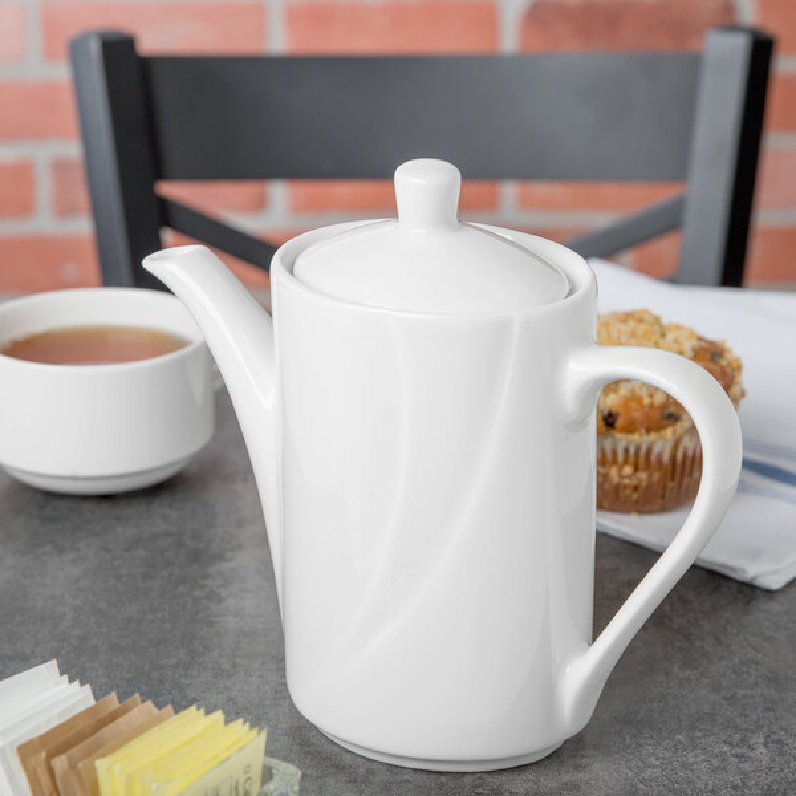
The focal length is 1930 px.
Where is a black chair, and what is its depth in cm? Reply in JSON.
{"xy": [427, 118], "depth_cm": 108.3}
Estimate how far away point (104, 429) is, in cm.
76.7
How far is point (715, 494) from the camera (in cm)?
58.0
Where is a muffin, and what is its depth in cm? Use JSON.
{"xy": [653, 418], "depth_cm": 77.3}
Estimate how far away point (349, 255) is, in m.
0.605
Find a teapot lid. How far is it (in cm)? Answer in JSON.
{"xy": [429, 256], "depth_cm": 59.7}
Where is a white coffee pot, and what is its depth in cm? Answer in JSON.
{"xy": [437, 472], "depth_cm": 58.8}
